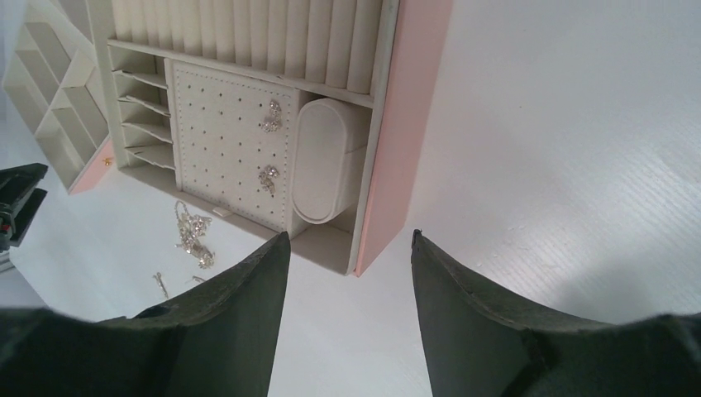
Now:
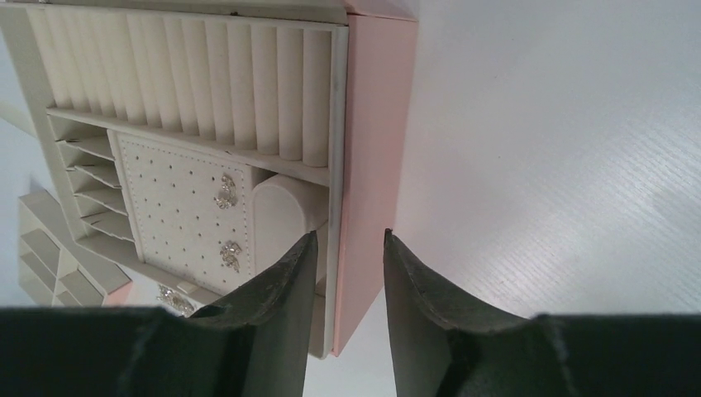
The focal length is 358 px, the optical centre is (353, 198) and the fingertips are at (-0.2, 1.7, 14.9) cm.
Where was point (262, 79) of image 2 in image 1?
[318, 9]
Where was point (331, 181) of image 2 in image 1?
[375, 102]
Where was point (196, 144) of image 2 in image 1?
[249, 70]
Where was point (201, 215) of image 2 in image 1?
[244, 141]
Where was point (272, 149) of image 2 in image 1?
[319, 77]
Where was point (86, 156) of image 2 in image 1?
[139, 86]
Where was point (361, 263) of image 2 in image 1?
[388, 194]
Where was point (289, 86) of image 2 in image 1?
[343, 15]
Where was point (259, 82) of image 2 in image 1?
[316, 11]
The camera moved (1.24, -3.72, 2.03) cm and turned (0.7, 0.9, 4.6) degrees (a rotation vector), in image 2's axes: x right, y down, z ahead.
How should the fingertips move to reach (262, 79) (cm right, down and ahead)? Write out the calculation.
Same point in image 1: (318, 9)
Lens distortion: small
Corrected for the turn = (318, 9) rotated by (-0.7, -0.9, -4.6) degrees = (298, 18)
Parallax in y = 18 - 79 = -61 px
Pixels from centre = 18 - 198 = -180 px
Depth = (focal length × move down - pixels from centre × move ahead) / parallax = (358 × (-3.72) - (-180) × 2.03) / (-61) = (-1331.76 - (-365.4)) / (-61) = -966.36 / (-61) = 15.8 cm
Right of the camera = (x - centre x) × depth / focal length = (262 - 353) × 15.8 / 358 = -4.0 cm
Down from the camera = (y - centre y) × depth / focal length = (79 - 198) × 15.8 / 358 = -5.3 cm
From the fingertips = (right, down, depth) - fingertips = (-4.0, -5.3, 15.8) - (-0.2, 1.7, 14.9) = (-3.8, -7.0, 0.9) cm
Would closing now pinch that exact spot? no
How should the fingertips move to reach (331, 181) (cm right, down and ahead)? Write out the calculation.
Same point in image 1: (375, 102)
Lens distortion: small
Corrected for the turn = (375, 102) rotated by (-0.7, -0.9, -4.6) degrees = (362, 106)
Parallax in y = 106 - 181 = -75 px
Pixels from centre = 106 - 198 = -92 px
Depth = (focal length × move down - pixels from centre × move ahead) / parallax = (358 × (-3.72) - (-92) × 2.03) / (-75) = (-1331.76 - (-186.76)) / (-75) = -1145 / (-75) = 15.3 cm
Right of the camera = (x - centre x) × depth / focal length = (331 - 353) × 15.3 / 358 = -0.9 cm
Down from the camera = (y - centre y) × depth / focal length = (181 - 198) × 15.3 / 358 = -0.7 cm
From the fingertips = (right, down, depth) - fingertips = (-0.9, -0.7, 15.3) - (-0.2, 1.7, 14.9) = (-0.7, -2.4, 0.4) cm
Would closing now pinch that exact spot? no
